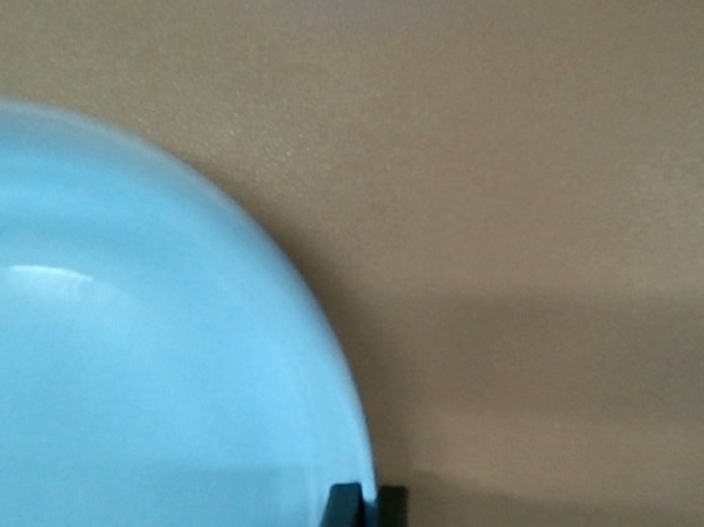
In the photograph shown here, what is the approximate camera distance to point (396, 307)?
0.168 m

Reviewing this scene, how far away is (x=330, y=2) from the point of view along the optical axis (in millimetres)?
168

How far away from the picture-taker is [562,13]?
16.0 cm

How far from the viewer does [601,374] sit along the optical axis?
16.1 centimetres

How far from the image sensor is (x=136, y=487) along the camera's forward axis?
17.4cm

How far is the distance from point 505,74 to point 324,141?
50mm

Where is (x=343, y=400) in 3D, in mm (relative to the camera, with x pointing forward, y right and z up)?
(163, -2, -36)

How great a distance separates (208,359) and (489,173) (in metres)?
0.088

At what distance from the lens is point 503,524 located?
0.166 m

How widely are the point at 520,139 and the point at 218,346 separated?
96 mm

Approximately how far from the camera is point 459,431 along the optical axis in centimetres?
16.7

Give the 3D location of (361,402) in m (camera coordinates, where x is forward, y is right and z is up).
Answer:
(0.170, 0.003, -0.038)

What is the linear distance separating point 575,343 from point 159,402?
0.367 ft

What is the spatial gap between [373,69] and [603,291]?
8.4 centimetres

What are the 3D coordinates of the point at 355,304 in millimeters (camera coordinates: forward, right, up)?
(169, 1, -11)

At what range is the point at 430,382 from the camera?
0.549 ft

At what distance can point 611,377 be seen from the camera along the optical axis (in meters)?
0.161

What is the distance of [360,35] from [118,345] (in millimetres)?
103
